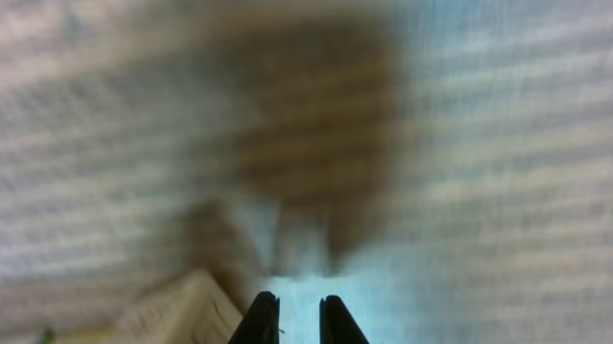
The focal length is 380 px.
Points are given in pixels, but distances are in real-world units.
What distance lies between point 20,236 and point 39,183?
0.064 ft

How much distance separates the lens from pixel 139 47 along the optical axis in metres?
0.09

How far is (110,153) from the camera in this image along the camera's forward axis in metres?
0.10

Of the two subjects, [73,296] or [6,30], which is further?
[73,296]

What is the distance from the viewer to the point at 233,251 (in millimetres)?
105

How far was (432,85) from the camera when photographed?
0.09 metres

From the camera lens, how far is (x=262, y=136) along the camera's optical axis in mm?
94

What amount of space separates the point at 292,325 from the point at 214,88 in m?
0.07

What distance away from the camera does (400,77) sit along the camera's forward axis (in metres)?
0.09

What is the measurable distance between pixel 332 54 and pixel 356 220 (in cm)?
4.3

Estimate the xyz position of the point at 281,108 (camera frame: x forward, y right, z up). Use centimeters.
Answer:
(9.2, -0.6, 1.5)

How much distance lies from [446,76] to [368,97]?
1.9cm

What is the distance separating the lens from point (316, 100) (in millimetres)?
91

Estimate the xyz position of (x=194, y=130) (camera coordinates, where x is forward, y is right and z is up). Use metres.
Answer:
(0.095, -0.028, 0.010)

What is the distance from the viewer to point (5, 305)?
117 millimetres

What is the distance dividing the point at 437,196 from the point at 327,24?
5.0 centimetres

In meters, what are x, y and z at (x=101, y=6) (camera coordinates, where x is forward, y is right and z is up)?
(0.087, -0.047, 0.038)

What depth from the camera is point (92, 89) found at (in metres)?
0.09

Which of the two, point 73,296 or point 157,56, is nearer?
point 157,56

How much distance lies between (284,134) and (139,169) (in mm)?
40
